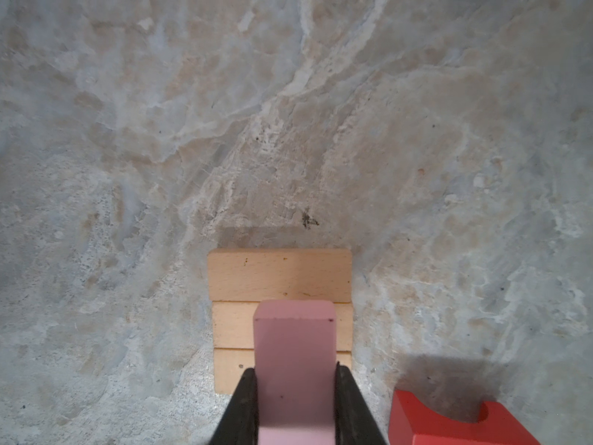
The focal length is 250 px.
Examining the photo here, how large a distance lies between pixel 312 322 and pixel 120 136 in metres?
0.14

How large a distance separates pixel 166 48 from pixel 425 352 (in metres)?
0.21

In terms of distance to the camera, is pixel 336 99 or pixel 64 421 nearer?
pixel 336 99

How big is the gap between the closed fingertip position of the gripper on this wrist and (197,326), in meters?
0.08

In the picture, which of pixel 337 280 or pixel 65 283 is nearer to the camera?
pixel 337 280

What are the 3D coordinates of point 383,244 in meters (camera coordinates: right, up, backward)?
(0.048, -0.012, -0.138)

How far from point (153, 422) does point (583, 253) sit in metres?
0.27

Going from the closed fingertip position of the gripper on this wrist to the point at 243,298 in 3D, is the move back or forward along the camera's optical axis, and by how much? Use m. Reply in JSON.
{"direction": "forward", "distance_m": 0.039}

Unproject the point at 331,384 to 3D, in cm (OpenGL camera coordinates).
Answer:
(1.3, -5.5, -8.7)

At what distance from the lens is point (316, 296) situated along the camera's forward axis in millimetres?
128

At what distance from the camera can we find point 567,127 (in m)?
0.13

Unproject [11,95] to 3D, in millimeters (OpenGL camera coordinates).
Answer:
(-160, 67, -147)

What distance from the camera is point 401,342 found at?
0.459ft

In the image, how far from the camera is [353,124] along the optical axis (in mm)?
135

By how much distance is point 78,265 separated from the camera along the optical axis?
0.492 ft

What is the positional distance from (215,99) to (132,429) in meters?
0.20

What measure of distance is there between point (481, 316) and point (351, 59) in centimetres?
14.8

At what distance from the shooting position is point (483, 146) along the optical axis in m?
0.13

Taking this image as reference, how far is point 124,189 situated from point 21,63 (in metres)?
0.08

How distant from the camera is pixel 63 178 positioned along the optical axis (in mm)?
148

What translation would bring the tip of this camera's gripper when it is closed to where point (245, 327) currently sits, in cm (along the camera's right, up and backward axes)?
(-2.7, 0.3, -4.0)

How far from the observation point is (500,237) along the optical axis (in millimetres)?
133

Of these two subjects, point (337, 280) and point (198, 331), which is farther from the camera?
point (198, 331)

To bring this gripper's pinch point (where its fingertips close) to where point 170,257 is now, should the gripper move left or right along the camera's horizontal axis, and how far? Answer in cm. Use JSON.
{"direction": "left", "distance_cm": 7.3}

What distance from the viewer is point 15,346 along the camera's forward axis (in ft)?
0.51
